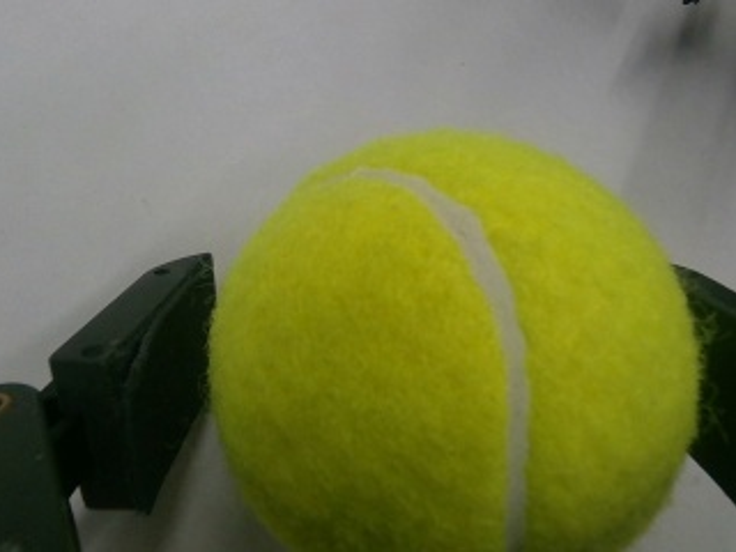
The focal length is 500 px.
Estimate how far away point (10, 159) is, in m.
0.11
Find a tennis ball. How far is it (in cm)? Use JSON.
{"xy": [456, 350], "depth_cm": 4.2}
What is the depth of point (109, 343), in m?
0.06
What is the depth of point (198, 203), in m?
0.12
